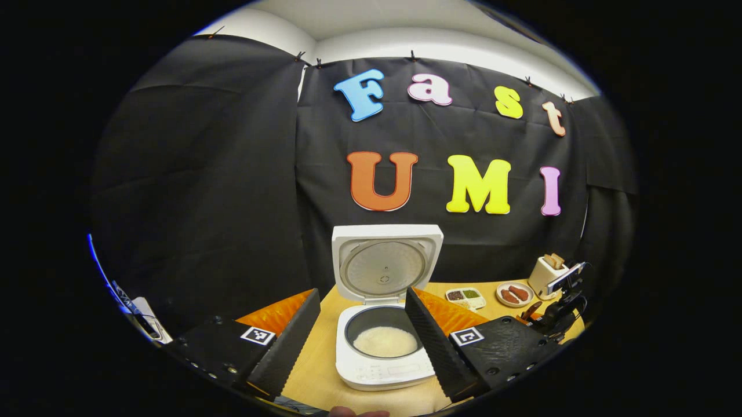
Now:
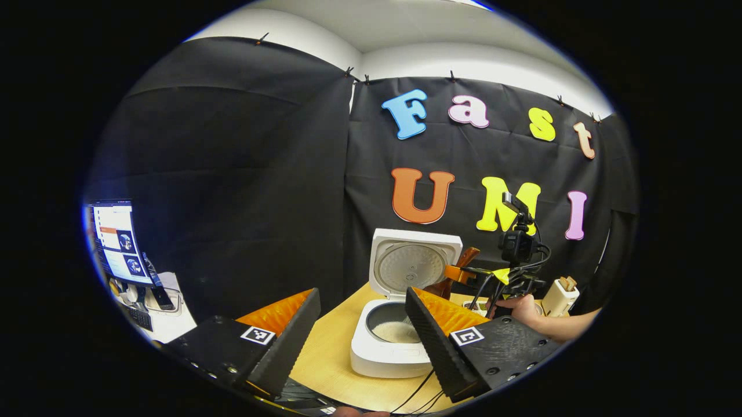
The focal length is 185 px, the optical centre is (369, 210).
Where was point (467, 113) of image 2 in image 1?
[428, 91]
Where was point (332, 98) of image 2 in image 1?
[279, 84]
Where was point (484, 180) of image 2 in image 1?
[451, 159]
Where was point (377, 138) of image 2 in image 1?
[329, 122]
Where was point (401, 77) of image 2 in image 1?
[356, 58]
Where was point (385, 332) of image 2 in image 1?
[367, 345]
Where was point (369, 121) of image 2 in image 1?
[320, 105]
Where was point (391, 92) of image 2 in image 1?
[345, 74]
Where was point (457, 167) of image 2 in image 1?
[419, 147]
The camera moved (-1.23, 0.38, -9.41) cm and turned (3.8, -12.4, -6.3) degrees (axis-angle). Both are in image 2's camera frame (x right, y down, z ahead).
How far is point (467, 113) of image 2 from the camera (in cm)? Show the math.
Same point in image 1: (428, 91)
Lens distortion: too large to triangulate
Depth by eye ≈ 74.7 cm
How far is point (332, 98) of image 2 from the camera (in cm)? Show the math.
Same point in image 1: (279, 84)
Lens distortion: too large to triangulate
Depth by eye ≈ 83.8 cm
